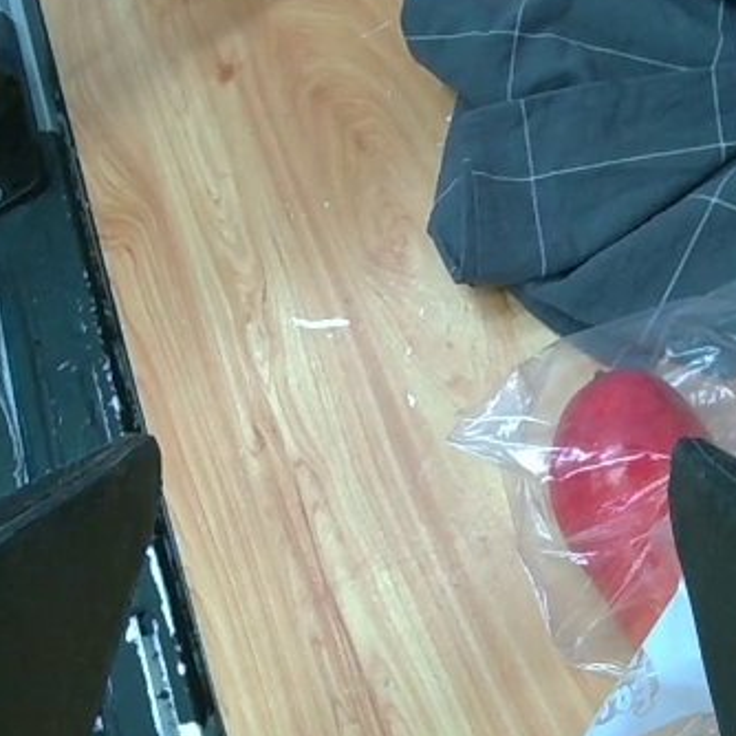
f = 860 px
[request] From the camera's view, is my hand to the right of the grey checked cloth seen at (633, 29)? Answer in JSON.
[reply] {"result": false}
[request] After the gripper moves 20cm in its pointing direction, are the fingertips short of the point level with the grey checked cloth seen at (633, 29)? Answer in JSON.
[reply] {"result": true}
